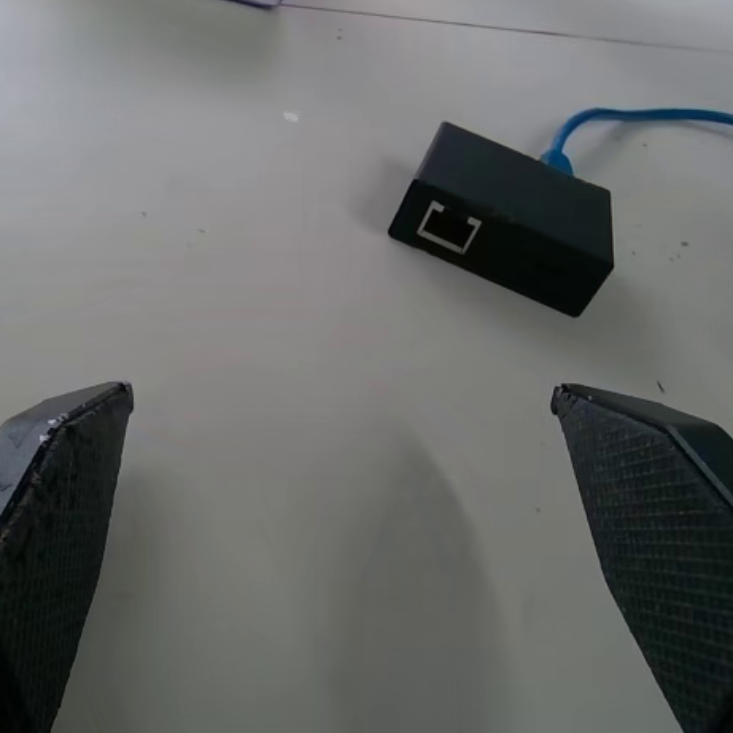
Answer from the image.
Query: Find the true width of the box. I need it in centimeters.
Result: 5.7 cm
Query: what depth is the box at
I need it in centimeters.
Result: 16.9 cm
